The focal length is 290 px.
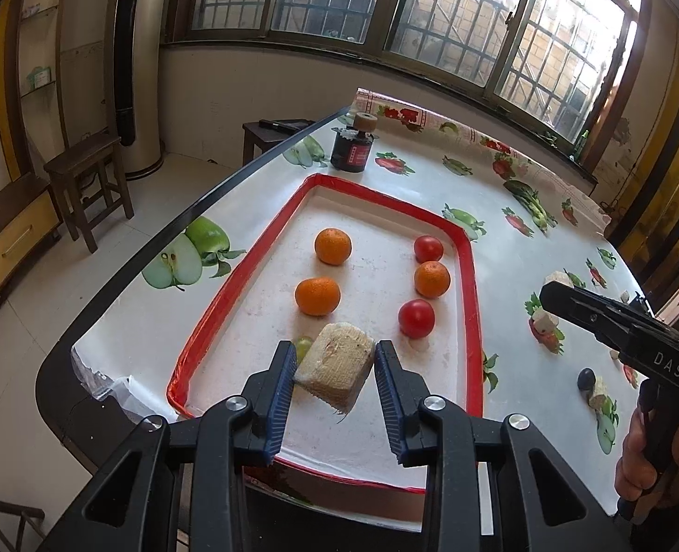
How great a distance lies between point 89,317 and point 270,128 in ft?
4.065

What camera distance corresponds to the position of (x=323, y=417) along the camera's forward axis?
0.588 feet

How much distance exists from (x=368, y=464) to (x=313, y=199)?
0.957 feet

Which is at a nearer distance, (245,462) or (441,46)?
(245,462)

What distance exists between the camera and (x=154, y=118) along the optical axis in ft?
4.500

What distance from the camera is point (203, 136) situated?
1.620 meters

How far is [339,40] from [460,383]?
164.0cm

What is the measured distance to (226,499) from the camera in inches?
1.69

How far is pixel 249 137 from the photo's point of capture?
1.169m

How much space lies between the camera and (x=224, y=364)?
18.6 cm

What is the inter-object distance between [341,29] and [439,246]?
1.600 meters

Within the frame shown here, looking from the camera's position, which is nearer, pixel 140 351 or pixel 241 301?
pixel 140 351

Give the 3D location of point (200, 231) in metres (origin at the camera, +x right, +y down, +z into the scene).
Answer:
(-0.130, -0.041, 0.246)

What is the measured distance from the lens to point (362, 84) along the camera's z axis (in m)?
1.206

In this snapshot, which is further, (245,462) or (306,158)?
(306,158)

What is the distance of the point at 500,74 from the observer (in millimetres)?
1013

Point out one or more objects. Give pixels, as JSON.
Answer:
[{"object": "barred windows", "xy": [442, 30]}]

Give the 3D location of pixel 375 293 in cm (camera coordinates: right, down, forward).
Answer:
(3.3, 1.6, 26.7)
